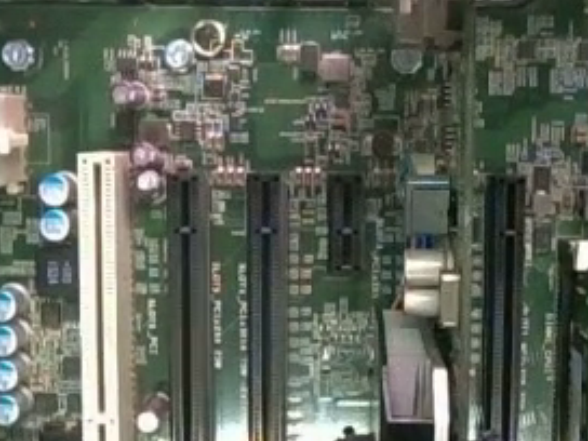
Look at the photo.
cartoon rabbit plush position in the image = not in frame
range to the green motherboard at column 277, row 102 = 22 centimetres
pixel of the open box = not in the image
